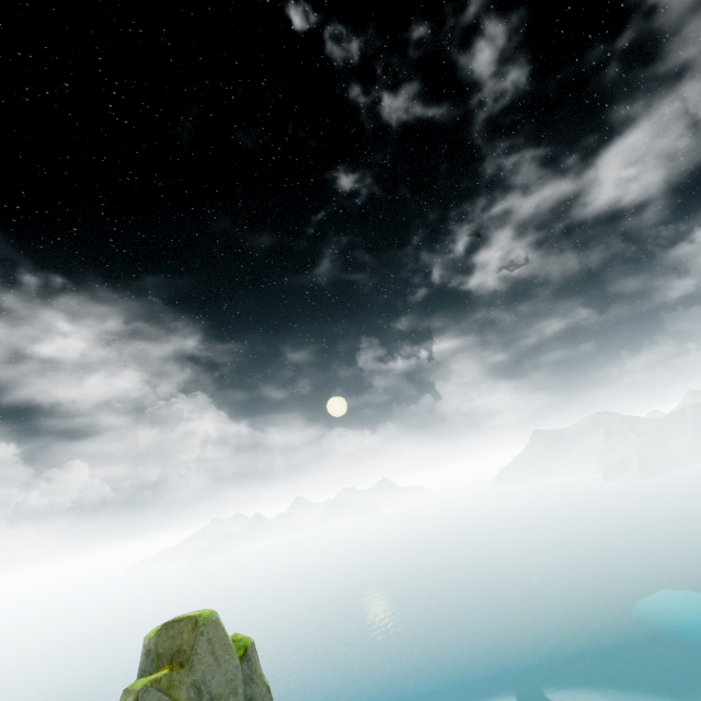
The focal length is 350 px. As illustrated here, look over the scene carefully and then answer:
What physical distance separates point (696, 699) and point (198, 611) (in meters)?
90.1

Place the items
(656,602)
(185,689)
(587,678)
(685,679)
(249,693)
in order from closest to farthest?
(185,689)
(249,693)
(685,679)
(587,678)
(656,602)

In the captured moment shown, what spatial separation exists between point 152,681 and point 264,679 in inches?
166

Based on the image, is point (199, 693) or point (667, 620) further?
point (667, 620)

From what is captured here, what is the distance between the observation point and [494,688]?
71375 millimetres

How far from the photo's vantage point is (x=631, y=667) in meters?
68.4

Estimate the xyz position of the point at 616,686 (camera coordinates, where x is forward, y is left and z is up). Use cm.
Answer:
(6353, -4814, -6085)

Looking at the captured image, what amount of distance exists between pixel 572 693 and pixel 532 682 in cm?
983

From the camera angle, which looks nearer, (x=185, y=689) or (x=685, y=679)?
(x=185, y=689)

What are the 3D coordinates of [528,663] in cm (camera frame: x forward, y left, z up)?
(7812, -3967, -6970)

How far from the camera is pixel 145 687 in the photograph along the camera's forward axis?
9.20 metres

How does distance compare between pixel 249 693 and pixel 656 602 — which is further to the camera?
pixel 656 602

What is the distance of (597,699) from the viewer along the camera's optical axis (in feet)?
203

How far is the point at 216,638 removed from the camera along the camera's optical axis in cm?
1101

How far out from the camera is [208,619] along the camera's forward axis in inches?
443

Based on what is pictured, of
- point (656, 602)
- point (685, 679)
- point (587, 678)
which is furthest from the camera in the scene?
point (656, 602)

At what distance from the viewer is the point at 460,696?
2694 inches

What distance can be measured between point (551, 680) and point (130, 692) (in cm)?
9716

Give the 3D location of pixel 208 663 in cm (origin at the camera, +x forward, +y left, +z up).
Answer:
(1045, 423, -932)

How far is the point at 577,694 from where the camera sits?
6481cm

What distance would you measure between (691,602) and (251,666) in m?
101

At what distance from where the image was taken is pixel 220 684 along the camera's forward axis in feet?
34.0

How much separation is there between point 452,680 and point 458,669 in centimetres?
492
